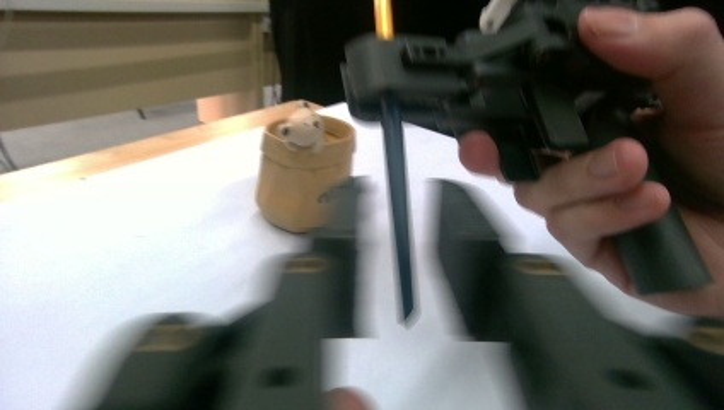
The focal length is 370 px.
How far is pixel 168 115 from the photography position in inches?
92.25

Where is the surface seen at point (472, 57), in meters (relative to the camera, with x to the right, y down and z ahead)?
(0.039, -0.051, 0.129)

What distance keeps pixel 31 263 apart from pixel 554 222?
1.049 feet

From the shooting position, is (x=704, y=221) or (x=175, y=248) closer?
(x=704, y=221)

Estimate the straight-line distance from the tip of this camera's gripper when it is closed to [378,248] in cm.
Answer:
19.2

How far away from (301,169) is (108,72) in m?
1.435

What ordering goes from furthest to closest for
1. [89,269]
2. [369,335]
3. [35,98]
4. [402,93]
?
[35,98] → [89,269] → [369,335] → [402,93]

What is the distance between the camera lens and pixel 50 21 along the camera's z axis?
1.150 meters

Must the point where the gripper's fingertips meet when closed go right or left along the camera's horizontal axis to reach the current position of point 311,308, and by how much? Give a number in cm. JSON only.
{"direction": "left", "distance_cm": 1.9}

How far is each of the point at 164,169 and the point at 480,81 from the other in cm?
34.4

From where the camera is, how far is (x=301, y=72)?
147.9 cm

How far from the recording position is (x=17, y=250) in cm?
25.8

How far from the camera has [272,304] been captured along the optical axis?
65 millimetres

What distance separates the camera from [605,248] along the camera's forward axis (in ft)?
0.498

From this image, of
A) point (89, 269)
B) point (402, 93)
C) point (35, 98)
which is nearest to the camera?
point (402, 93)

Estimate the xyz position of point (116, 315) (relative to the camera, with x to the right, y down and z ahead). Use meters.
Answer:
(-0.146, 0.067, 0.221)

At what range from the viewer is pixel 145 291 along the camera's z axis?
9.38 inches

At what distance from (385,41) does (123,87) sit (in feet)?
5.242

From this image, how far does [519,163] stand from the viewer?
0.156m

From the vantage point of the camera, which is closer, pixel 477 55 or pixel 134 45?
pixel 477 55

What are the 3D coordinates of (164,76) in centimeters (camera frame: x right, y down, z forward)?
(-79.0, -51.8, 148.5)

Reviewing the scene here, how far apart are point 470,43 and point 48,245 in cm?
31.0

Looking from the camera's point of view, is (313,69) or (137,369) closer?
(137,369)

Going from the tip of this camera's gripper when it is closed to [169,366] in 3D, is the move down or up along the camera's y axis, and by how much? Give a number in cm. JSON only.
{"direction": "down", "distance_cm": 1.7}

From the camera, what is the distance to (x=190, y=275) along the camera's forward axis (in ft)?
0.833

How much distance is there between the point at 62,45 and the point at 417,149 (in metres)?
1.341

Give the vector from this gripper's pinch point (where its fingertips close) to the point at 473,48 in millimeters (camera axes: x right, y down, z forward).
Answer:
(29, -62, 18)
